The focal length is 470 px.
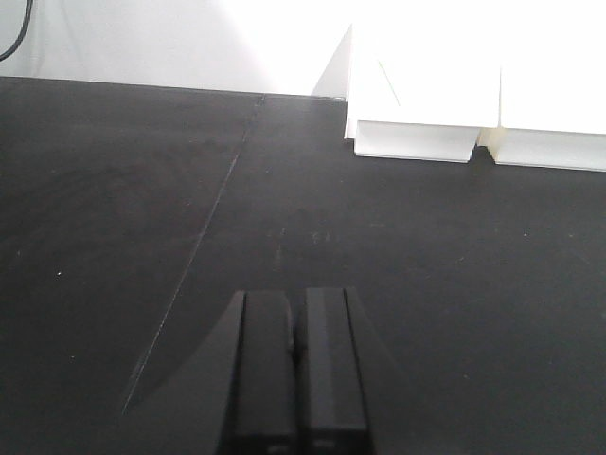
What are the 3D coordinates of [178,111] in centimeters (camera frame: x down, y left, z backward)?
(-12.8, 16.1, -63.8)

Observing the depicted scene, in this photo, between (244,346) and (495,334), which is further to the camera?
(495,334)

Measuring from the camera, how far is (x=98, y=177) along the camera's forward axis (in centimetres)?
48.3

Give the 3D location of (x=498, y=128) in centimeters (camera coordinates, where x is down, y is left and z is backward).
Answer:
(-8.4, -22.1, -51.6)

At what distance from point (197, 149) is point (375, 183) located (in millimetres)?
213

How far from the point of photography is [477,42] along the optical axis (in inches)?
23.69

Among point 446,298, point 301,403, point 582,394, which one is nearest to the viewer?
point 301,403

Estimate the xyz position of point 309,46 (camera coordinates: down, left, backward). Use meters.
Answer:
(-0.235, -0.019, -0.693)

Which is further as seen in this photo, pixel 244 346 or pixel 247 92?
pixel 247 92

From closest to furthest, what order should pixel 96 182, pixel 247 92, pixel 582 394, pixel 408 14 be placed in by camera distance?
pixel 582 394, pixel 96 182, pixel 408 14, pixel 247 92

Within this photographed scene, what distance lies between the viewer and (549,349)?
0.314m

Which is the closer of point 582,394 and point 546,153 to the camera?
point 582,394

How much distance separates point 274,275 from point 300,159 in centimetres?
20.2

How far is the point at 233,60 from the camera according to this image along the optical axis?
71.4cm

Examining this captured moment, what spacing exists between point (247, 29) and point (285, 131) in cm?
19.5

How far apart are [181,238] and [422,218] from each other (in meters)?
0.221

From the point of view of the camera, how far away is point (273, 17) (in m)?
0.676

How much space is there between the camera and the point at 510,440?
10.10 inches

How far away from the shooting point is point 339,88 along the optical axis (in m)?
0.708

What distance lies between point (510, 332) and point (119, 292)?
278 mm

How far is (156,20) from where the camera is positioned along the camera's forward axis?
69.1cm

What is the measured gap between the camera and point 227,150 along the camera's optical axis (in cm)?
54.9

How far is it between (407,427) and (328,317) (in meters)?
0.034
